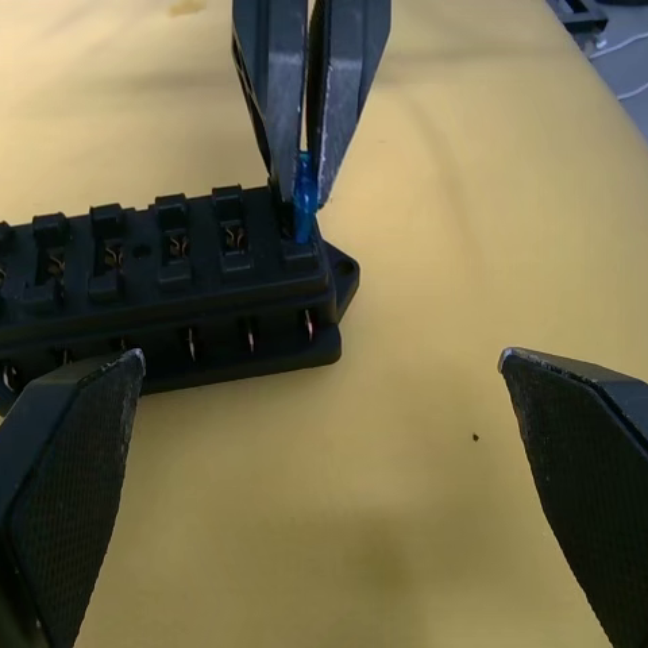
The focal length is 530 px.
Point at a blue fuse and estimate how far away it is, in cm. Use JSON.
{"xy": [305, 196], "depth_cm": 11.8}
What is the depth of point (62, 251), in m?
0.139
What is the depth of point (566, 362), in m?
0.087
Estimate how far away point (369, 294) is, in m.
0.153
